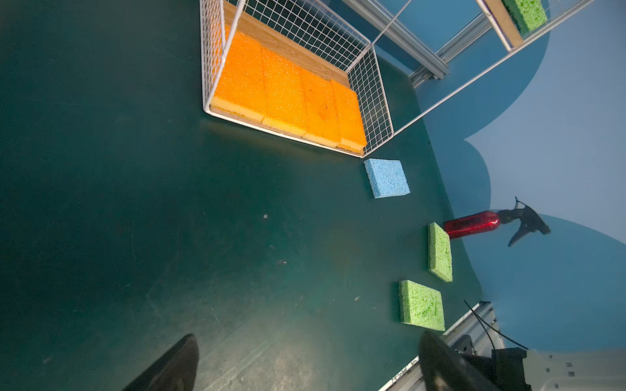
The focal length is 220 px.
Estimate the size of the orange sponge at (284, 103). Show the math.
True span ≈ 11.7 cm
Edges: (284, 58), (284, 131)
Span in the image = 131 - 58 = 73 px
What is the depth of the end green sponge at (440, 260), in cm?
49.8
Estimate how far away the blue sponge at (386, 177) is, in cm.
43.4
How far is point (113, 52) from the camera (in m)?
0.237
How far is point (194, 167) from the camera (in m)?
0.254
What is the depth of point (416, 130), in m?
0.674
